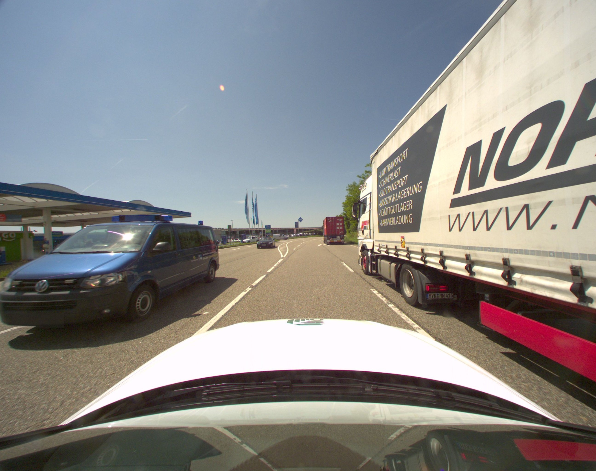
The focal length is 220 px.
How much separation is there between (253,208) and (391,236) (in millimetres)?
40244

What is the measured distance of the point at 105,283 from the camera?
414 cm

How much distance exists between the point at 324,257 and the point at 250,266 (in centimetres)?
586

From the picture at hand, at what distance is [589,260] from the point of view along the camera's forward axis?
1662 millimetres

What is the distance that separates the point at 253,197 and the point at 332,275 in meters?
38.0

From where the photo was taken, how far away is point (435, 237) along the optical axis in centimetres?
354

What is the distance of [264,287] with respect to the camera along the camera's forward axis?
21.4 ft

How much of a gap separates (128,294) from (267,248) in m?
23.3

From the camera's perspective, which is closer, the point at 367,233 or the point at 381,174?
the point at 381,174

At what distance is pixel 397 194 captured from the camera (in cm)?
492

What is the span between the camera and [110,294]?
408cm

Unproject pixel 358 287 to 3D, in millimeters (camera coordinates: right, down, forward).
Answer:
(1628, 1521, 6424)

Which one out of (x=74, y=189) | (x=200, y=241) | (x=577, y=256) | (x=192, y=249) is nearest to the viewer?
(x=577, y=256)

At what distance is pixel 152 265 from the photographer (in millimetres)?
4519

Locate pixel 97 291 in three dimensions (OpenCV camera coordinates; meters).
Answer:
(-3.75, 1.03, 4.07)

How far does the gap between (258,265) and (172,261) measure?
21.2 ft

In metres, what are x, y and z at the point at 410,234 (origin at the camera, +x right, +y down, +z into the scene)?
(2.14, -0.01, 4.42)

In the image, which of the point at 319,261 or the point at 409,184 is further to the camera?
the point at 319,261

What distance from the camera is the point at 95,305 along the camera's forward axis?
158 inches

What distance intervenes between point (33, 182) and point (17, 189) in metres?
1.30

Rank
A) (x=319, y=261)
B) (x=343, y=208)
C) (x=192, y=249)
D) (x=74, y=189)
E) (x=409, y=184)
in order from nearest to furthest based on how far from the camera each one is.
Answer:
(x=409, y=184)
(x=192, y=249)
(x=319, y=261)
(x=74, y=189)
(x=343, y=208)

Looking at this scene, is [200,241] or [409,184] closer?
[409,184]

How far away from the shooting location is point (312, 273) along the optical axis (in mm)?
8908
